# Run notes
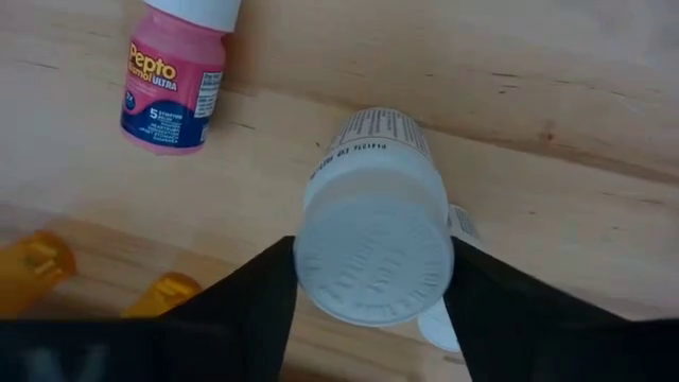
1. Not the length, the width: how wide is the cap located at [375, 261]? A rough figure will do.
About 41 mm
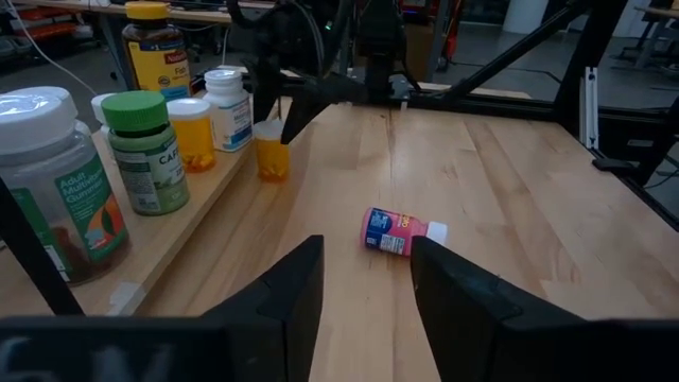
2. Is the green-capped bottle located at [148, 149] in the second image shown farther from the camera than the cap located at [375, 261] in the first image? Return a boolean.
True
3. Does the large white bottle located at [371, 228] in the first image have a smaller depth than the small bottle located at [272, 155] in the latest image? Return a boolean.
True
